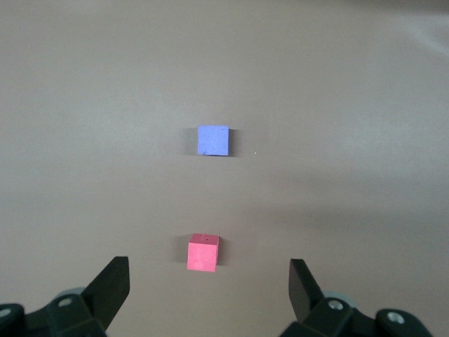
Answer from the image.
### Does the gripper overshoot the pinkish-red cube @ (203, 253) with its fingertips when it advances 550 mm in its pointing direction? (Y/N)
Y

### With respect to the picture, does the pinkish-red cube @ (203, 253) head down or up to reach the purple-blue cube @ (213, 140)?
Up

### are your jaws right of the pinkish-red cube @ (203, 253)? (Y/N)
Y

